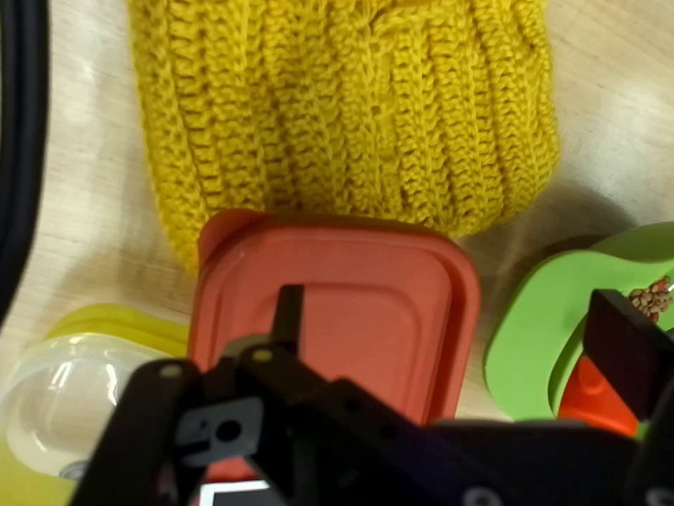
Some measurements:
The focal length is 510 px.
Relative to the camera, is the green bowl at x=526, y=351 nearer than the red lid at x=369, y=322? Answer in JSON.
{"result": false}

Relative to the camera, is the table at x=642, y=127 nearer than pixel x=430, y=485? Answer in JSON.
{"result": false}

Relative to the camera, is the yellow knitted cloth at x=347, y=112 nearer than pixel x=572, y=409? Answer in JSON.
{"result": true}

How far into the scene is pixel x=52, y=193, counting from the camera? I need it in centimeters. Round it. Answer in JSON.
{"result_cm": 24}

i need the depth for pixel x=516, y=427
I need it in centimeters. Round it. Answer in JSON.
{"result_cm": 9}

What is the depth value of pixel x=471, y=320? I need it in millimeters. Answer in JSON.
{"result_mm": 225}

